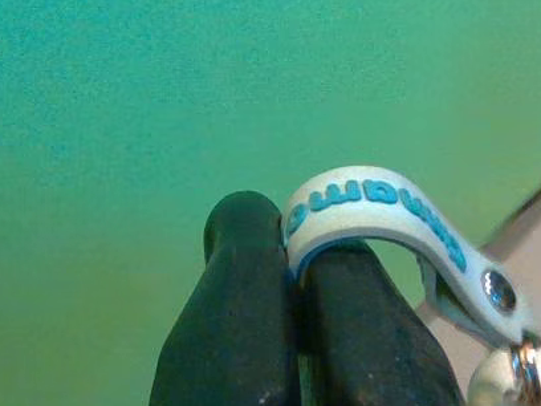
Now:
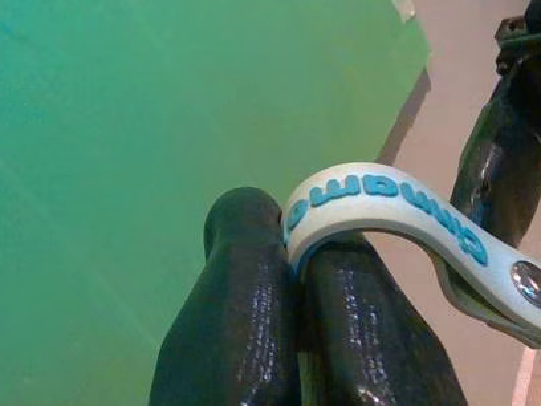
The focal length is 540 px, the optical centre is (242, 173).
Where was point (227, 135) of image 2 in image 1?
[428, 69]
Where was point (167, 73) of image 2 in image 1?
out of view
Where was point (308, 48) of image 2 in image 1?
out of view
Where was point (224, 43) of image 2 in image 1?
out of view
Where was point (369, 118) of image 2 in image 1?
out of view
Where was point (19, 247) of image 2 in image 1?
[175, 131]
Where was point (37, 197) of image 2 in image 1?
[210, 79]
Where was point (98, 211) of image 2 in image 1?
[267, 116]
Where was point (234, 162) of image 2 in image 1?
[424, 103]
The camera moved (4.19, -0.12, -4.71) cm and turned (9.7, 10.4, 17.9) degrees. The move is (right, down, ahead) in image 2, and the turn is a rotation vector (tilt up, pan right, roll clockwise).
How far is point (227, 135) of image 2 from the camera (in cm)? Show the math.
Match in image 1: (428, 69)
Lens distortion: small
Corrected for the turn = (428, 69) rotated by (-9.7, -10.4, -17.9) degrees = (298, 129)
Shift in x = 298 - 227 = 71 px
Pixels from centre = 298 - 242 = 56 px
Depth = (focal length * move right - pixels from centre * move ahead) / shift = (540 * 4.19 - 56 * (-4.71)) / 71 = (2262.6 - (-263.76)) / 71 = 2526.36 / 71 = 35.6 cm
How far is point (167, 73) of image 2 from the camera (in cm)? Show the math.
Match in image 1: out of view, so can't triangulate
Depth ~ 31.7 cm
